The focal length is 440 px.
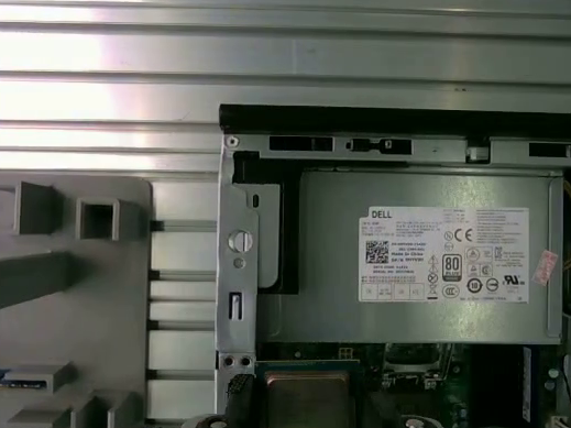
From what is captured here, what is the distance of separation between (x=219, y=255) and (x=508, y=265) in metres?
0.130

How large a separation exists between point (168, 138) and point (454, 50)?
24.5 centimetres

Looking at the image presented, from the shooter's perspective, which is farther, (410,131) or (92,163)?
(92,163)

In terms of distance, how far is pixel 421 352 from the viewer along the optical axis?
0.337m

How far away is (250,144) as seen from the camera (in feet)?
0.608

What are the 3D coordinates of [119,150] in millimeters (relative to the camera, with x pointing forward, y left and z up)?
(351, 134, 51)

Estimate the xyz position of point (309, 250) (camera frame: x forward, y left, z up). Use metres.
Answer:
(0.194, -0.011, -0.016)

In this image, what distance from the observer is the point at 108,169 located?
350 mm

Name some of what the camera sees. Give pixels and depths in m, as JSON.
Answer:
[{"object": "cpu", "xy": [307, 415], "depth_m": 0.149}, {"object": "power supply", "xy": [425, 261], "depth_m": 0.196}]

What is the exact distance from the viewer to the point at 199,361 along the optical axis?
1.141 ft

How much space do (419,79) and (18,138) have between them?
33.0cm

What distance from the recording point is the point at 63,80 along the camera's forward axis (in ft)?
1.151

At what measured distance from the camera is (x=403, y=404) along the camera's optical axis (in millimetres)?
334

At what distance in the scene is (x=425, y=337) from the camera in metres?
0.195

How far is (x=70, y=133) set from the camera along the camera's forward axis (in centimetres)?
35.0

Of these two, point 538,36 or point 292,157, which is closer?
point 292,157

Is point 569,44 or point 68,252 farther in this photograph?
point 569,44

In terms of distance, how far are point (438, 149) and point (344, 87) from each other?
0.187 metres
